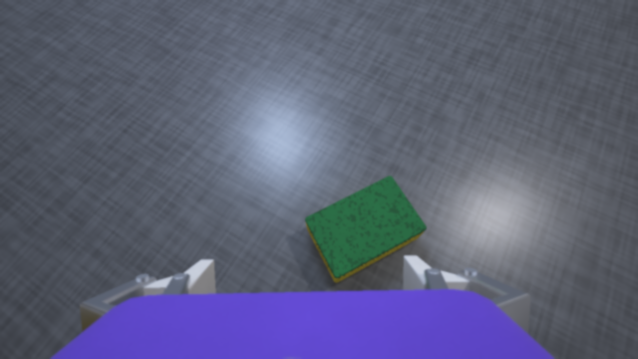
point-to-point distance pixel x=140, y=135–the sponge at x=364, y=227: 29.9 cm
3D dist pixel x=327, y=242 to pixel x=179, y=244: 15.9 cm
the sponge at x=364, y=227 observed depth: 30.9 cm
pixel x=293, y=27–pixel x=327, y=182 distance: 25.5 cm
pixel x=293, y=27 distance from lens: 47.5 cm
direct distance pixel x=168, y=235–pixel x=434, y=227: 28.2 cm
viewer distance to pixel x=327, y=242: 30.4 cm
